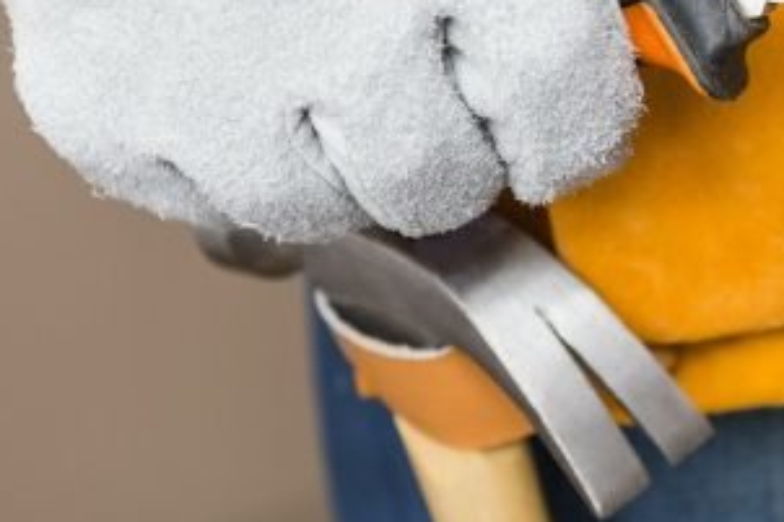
**Question:** How much distance lies between the hammer head at <510, 336> and the point at <125, 164>, point to point in centimetres? No need to be exact. Say it as you would aloud.
**Answer:** Ten centimetres.

**Question:** Has the point at <528, 349> got more than 100 centimetres of space between it and the camera?
**Answer:** No.

**Question:** How far is the hammer head at <510, 336> from me, looking through this camera in centimetres? No need to be exact. Say it as you would aloud.
**Answer:** Seventy-eight centimetres.

**Question:** Work out how far the point at <528, 349> is from the point at <730, 281>. Answer in centimetres. No need to be exact. Say it as you would aloud.
**Answer:** Five centimetres.

**Question:** What distance is the point at <310, 214> from the camera at in centimetres? No need to be exact. Say it as you would aloud.
**Answer:** Seventy-four centimetres.

